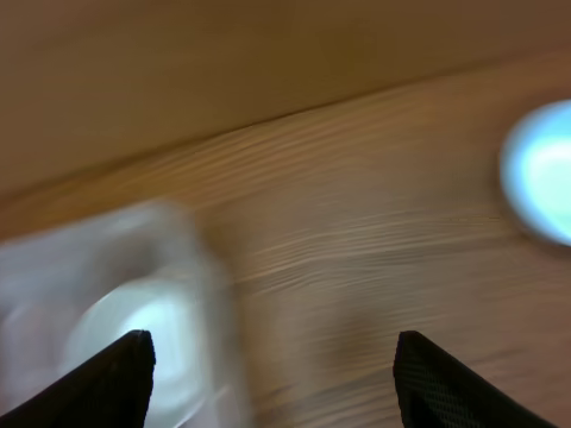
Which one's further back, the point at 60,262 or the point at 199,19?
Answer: the point at 60,262
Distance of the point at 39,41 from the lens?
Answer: 24.8 cm
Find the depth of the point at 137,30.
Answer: 25.8 cm
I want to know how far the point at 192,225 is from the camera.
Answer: 39.3 cm
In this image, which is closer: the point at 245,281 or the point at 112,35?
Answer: the point at 112,35
